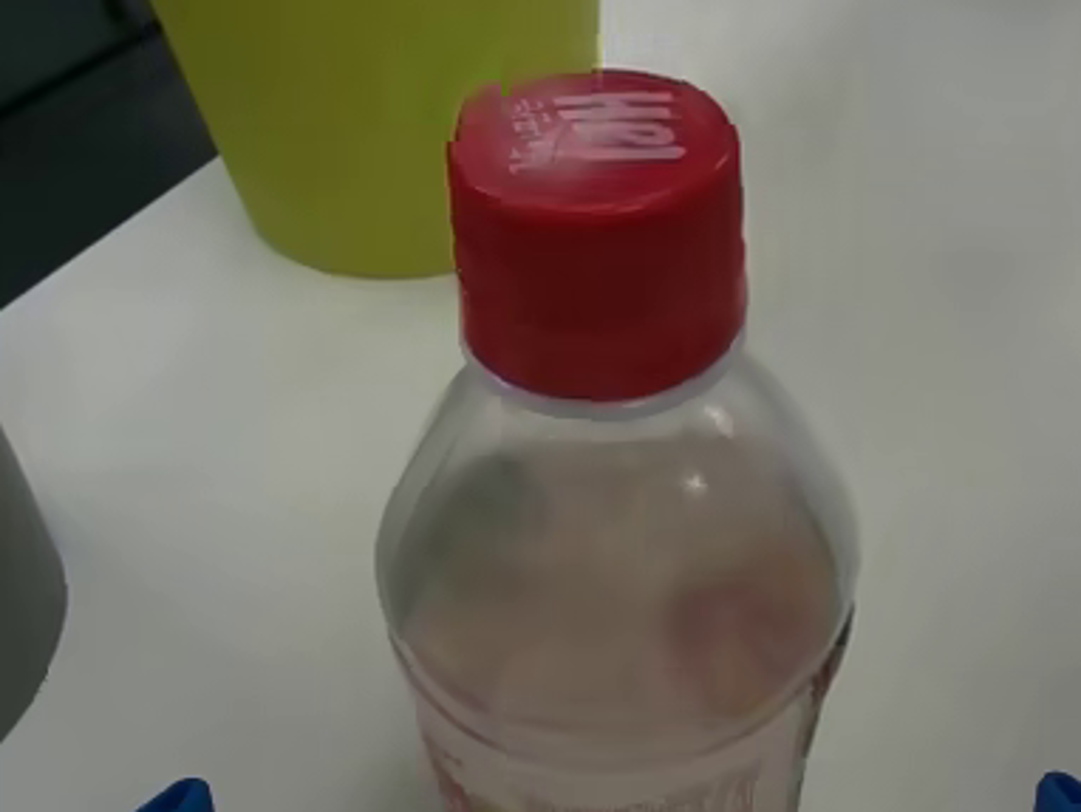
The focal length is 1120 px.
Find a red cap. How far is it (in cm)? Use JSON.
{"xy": [595, 239], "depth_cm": 10.3}
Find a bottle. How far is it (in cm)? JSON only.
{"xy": [621, 609], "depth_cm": 13.3}
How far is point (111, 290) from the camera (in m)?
0.457
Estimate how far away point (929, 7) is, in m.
0.616
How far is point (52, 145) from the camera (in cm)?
213.0
